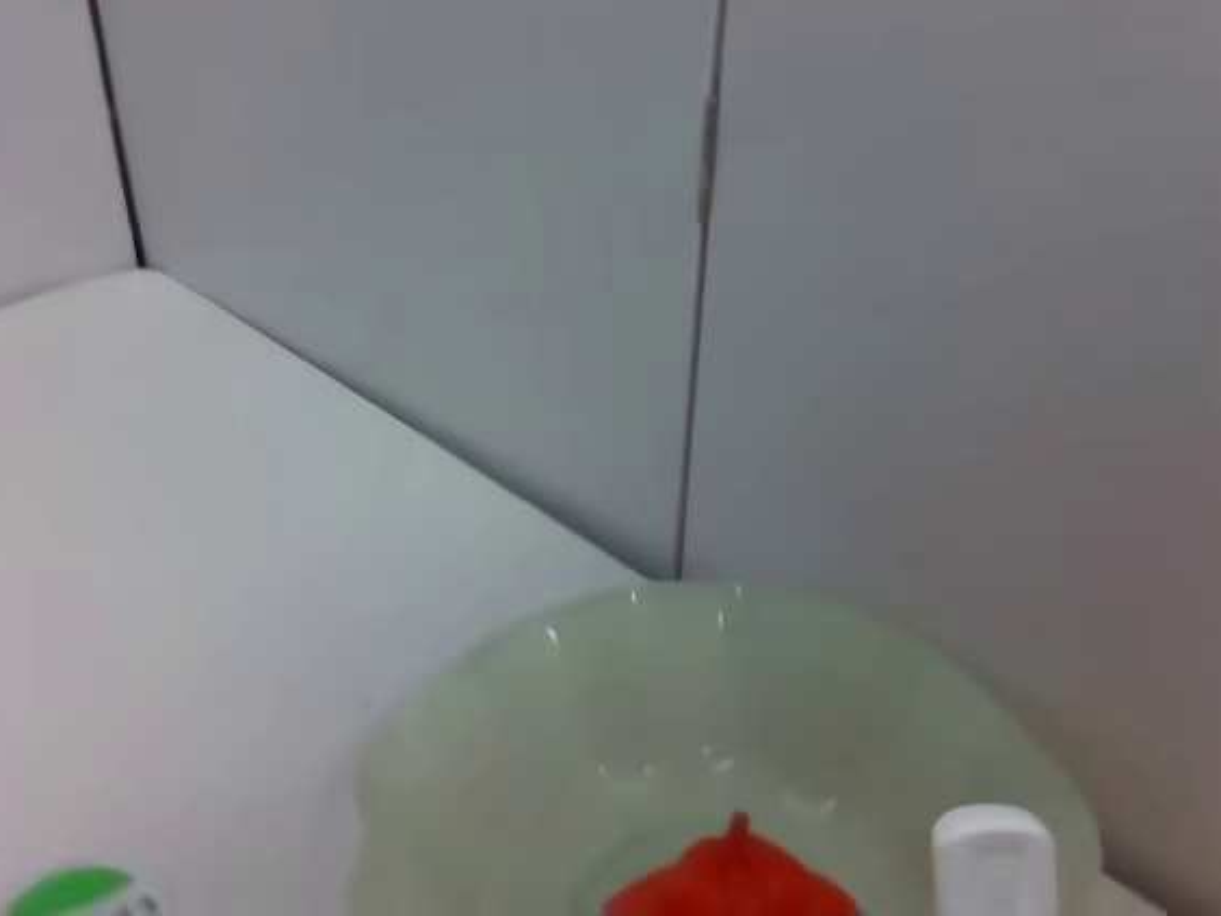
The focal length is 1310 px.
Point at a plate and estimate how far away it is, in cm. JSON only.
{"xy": [605, 700], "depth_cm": 45.3}
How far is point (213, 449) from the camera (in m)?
0.62
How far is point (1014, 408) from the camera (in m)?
0.40
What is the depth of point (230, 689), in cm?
49.2
